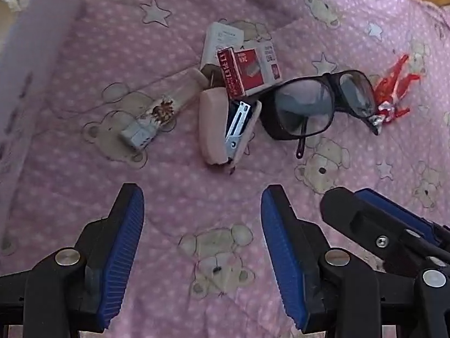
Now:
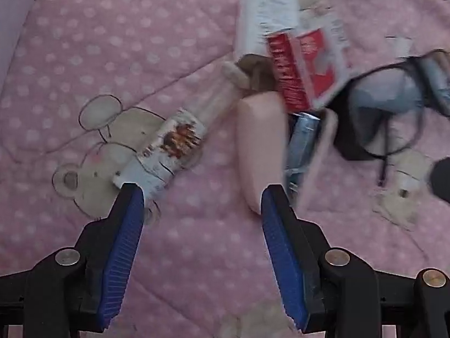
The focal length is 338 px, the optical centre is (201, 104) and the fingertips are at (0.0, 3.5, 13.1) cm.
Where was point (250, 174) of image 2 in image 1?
[205, 139]
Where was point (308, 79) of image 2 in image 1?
[240, 77]
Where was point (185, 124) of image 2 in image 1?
[167, 102]
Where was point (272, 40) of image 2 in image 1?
[220, 53]
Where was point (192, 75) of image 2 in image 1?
[173, 76]
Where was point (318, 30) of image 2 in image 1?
[252, 50]
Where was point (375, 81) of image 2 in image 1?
[297, 88]
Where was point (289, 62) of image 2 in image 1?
[229, 66]
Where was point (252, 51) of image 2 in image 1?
[210, 62]
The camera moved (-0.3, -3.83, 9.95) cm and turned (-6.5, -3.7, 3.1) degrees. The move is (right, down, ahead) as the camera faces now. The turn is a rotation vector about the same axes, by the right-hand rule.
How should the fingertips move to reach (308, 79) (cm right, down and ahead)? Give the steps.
In image 1: (240, 77)
Lens distortion: too large to triangulate
Depth: about 14.0 cm
Right of the camera: about 4.6 cm
Down from the camera: about -1.1 cm
From the fingertips = (right, down, depth) - fingertips = (4.6, -1.1, 14.0) - (0.0, 3.5, 13.1) = (4.6, -4.6, 0.9) cm
Is that point where the fingertips would close? no
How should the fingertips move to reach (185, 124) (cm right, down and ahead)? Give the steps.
In image 1: (167, 102)
Lens distortion: small
Corrected for the turn = (167, 102) rotated by (6.5, 3.7, -3.1) degrees = (188, 65)
Shift in y = 65 - 124 = -59 px
Pixels from centre = 65 - 104 = -39 px
Depth = (focal length * move down - pixels from centre * move ahead) / shift = (338 * (-3.83) - (-39) * 9.95) / (-59) = (-1294.54 - (-388.05)) / (-59) = -906.49 / (-59) = 15.4 cm
Right of the camera = (x - centre x) * depth / focal length = (185 - 201) * 15.4 / 338 = -0.7 cm
Down from the camera = (y - centre y) * depth / focal length = (124 - 104) * 15.4 / 338 = 0.9 cm
From the fingertips = (right, down, depth) - fingertips = (-0.7, 0.9, 15.4) - (0.0, 3.5, 13.1) = (-0.7, -2.6, 2.3) cm
Is that point where the fingertips would close? no
